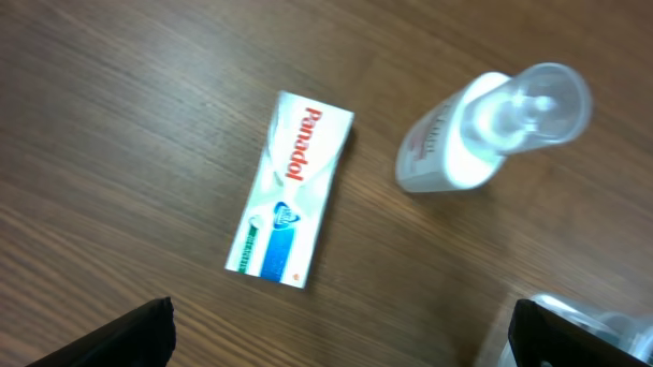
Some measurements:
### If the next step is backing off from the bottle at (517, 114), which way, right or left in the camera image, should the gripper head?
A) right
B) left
B

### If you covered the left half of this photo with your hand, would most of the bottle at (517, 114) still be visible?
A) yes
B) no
A

